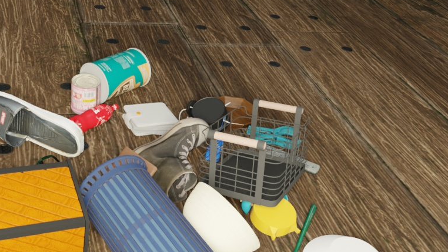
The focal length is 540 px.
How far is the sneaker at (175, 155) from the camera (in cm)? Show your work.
Edge pixels: (152, 176), (207, 138)
True size across the line of sight ≈ 13.5 cm
Apparent size = √((207 − 152)² + (176 − 138)²) = 67 px
Distance = focal length × true size ÷ apparent size = 540 × 13.5 ÷ 67 = 108.8 cm
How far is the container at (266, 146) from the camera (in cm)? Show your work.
Edge pixels: (199, 165), (320, 166)
True size across the line of sight ≈ 23.9 cm
Apparent size = √((320 − 199)² + (166 − 165)²) = 121 px
Distance = focal length × true size ÷ apparent size = 540 × 23.9 ÷ 121 = 106.7 cm
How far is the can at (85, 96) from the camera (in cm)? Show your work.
Edge pixels: (81, 73), (81, 113)
True size across the line of sight ≈ 9.4 cm
Apparent size = 113 − 73 = 40 px
Distance = focal length × true size ÷ apparent size = 540 × 9.4 ÷ 40 = 126.9 cm
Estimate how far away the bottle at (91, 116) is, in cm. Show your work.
Edge pixels: (77, 125), (118, 105)
True size across the line of sight ≈ 10.2 cm
Apparent size = √((118 − 77)² + (125 − 105)²) = 46 px
Distance = focal length × true size ÷ apparent size = 540 × 10.2 ÷ 46 = 119.7 cm
